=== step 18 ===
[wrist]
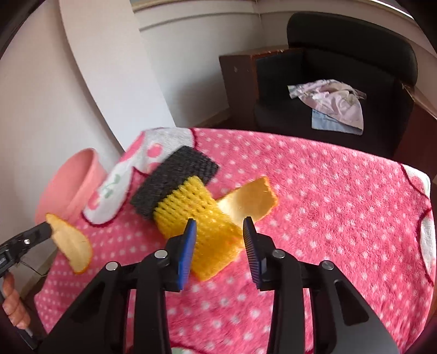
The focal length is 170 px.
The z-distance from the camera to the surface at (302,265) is 7.2 cm.
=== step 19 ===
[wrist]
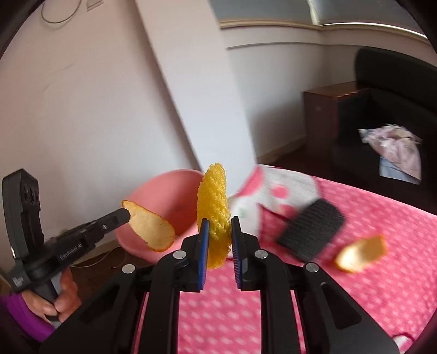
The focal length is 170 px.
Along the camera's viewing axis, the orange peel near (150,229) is 19.4 cm out.
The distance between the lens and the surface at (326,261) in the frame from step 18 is 6.6 cm.
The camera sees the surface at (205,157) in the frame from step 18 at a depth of 19.1 cm.
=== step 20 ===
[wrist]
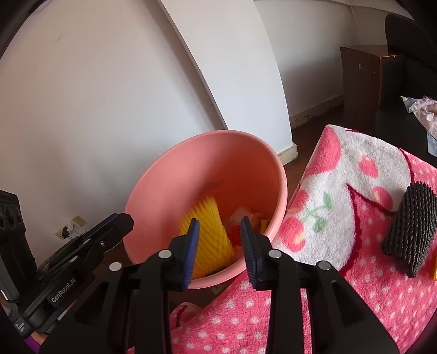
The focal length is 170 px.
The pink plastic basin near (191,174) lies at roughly 31.7 cm from the camera.
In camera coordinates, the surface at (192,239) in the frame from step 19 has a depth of 9.4 cm.
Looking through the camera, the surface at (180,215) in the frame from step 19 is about 46.8 cm away.
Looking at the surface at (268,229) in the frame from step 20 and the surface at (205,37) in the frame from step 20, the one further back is the surface at (205,37) in the frame from step 20.
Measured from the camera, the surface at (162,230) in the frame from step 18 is 13.8 cm away.
